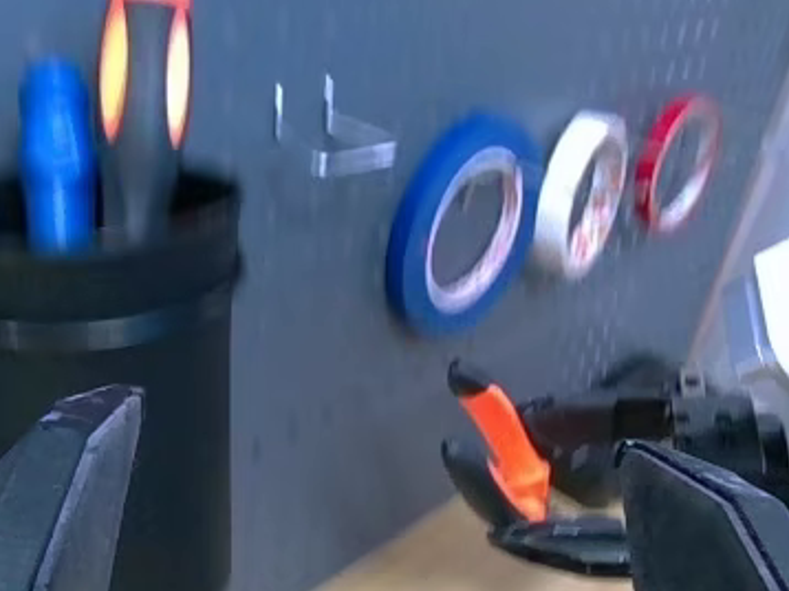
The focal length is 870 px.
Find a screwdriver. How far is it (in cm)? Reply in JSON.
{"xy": [146, 49], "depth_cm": 21.7}
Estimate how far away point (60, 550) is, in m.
0.089
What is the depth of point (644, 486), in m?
0.112
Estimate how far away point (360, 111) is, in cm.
36.4
